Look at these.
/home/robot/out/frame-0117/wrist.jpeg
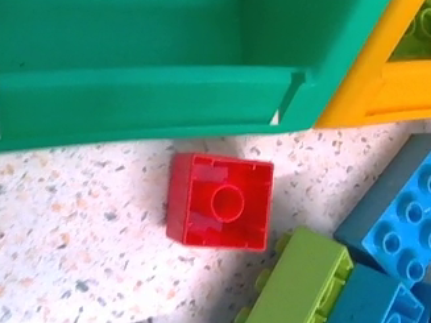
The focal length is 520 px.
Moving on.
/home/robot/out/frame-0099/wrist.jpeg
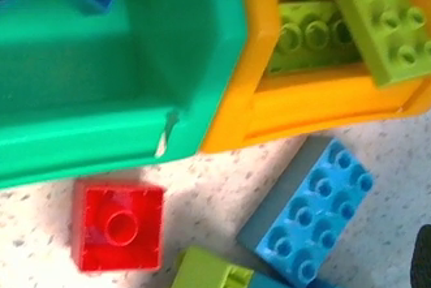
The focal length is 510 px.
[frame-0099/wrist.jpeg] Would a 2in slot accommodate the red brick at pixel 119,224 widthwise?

yes

